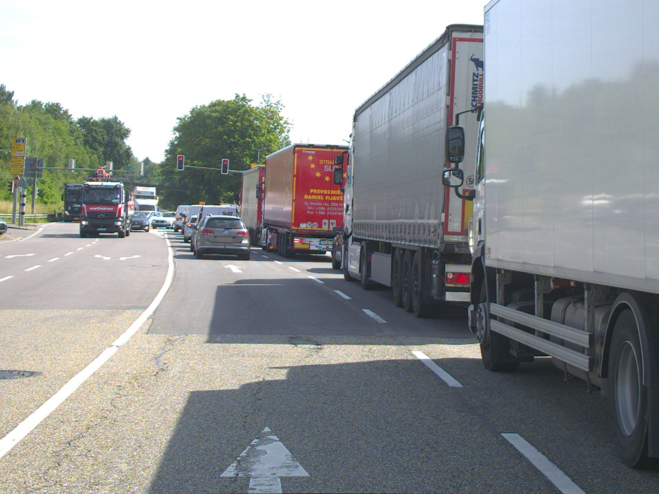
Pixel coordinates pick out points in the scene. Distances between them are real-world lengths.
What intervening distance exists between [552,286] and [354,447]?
282 cm

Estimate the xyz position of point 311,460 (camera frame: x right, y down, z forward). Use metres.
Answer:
(-0.11, 1.36, 9.05)

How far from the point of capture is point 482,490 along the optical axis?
8096 millimetres

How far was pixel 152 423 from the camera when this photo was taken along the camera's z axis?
10462 millimetres

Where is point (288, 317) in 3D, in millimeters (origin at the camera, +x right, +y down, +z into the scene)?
(-610, 1052, 21192)

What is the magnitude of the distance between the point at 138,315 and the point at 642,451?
518 inches

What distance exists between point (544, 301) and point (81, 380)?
427 cm

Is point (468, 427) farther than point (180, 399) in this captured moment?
No

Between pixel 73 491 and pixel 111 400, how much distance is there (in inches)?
153

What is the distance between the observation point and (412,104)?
78.3 feet

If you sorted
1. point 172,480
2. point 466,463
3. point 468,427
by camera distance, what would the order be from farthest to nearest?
point 468,427, point 466,463, point 172,480

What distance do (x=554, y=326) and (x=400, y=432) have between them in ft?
5.42

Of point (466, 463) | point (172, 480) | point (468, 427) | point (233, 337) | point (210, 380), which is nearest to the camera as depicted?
point (172, 480)

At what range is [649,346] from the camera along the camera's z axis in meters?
8.52

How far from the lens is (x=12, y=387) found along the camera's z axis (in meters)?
12.4

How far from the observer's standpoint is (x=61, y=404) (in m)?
11.4

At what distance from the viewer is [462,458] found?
9035 millimetres

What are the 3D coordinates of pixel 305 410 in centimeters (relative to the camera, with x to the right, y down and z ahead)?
(-19, 130, 1128)

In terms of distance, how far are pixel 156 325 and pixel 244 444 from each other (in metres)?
10.0

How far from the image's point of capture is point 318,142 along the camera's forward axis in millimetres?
47999

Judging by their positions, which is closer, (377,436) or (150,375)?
(377,436)

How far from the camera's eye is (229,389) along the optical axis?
12.5 metres

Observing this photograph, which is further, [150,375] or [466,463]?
[150,375]
